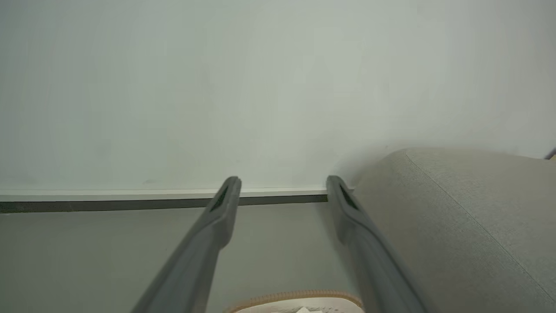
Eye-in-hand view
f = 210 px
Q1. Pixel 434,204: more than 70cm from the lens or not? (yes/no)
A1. no

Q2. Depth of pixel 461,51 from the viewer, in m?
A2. 0.522m

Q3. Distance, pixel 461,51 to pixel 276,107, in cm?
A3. 50.4cm

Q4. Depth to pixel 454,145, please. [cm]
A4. 78.0cm

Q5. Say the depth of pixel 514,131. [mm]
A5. 818mm

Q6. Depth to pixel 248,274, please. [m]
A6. 0.513m

